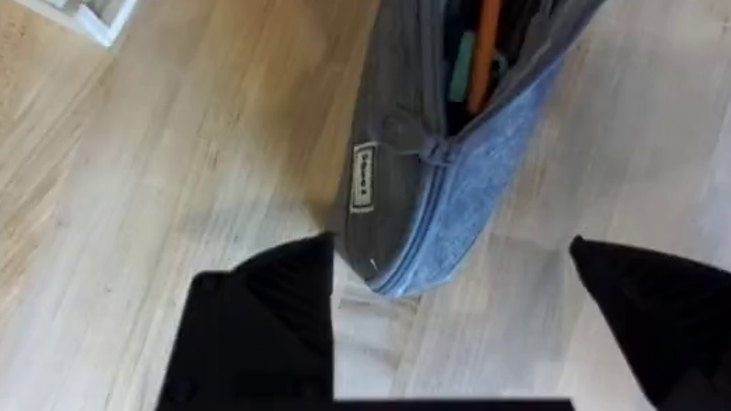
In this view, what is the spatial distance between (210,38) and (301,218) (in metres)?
0.130

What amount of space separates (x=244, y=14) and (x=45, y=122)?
5.64 inches

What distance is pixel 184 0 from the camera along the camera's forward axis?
32.8 cm

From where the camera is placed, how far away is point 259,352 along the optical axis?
0.374 ft

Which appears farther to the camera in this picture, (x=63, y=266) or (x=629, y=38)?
(x=629, y=38)

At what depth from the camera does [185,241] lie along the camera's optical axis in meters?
0.307

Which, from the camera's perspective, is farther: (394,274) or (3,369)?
(3,369)

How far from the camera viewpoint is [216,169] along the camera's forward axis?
31.4cm

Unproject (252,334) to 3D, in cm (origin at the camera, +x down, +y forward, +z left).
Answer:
(3.1, 12.0, 2.7)

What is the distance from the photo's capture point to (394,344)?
305 mm

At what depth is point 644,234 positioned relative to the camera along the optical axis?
1.051ft

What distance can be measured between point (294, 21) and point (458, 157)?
0.533ft

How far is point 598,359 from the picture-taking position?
0.310m

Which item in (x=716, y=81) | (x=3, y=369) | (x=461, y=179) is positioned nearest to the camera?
(x=461, y=179)

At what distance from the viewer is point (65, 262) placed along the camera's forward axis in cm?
30.2

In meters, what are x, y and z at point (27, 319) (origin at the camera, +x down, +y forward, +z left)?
(0.069, 0.297, 0.206)

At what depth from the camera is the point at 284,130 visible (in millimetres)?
319

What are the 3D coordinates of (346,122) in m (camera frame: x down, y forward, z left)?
(-0.052, 0.322, 0.012)

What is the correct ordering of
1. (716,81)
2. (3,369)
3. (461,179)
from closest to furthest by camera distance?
(461,179)
(3,369)
(716,81)

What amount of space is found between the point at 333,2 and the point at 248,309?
0.842ft

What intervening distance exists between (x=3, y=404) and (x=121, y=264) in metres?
0.108

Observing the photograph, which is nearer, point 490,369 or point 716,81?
point 490,369

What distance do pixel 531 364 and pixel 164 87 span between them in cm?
28.3
